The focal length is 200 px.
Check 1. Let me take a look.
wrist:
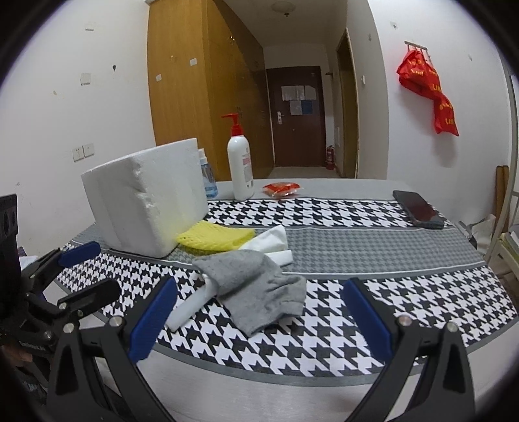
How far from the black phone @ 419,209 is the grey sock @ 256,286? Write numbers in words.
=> three hundred forty-two millimetres
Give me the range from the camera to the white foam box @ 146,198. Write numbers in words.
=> two hundred thirty-one millimetres
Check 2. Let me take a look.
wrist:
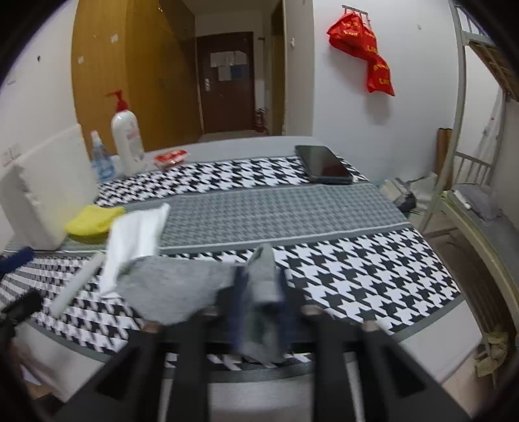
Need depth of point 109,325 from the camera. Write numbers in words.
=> one hundred nineteen millimetres
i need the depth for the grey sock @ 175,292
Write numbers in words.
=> one hundred thirty-seven millimetres
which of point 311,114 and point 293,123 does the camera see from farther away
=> point 293,123
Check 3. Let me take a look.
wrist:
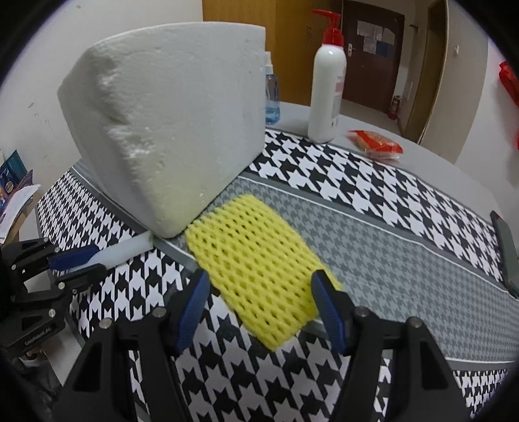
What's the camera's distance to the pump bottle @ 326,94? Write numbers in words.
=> two hundred millimetres
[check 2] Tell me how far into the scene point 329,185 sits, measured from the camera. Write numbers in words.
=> two hundred eighty-seven millimetres
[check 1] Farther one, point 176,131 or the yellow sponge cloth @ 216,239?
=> point 176,131
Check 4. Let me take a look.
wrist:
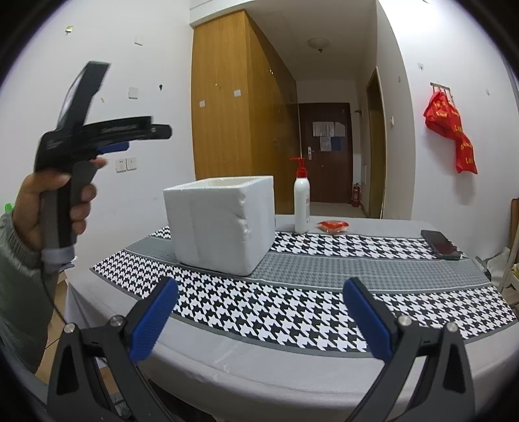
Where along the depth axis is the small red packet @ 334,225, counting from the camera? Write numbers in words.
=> four hundred ninety-three millimetres
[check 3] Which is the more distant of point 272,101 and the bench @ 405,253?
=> point 272,101
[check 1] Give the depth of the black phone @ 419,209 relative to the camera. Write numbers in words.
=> two hundred ninety-seven millimetres
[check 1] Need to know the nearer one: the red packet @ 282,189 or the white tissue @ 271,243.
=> the white tissue
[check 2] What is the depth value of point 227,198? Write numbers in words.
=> two hundred sixty-five millimetres
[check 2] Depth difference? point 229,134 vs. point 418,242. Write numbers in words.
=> three thousand one hundred twenty-two millimetres
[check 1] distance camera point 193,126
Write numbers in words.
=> one thousand three hundred fifty-six millimetres
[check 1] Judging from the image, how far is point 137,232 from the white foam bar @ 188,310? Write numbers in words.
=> one hundred fifty-four millimetres
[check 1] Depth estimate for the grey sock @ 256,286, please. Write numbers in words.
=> one hundred ninety-nine millimetres
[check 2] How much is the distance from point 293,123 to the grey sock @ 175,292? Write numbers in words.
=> one thousand seven hundred forty-five millimetres
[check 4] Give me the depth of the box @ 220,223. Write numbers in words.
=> three hundred twenty-one millimetres
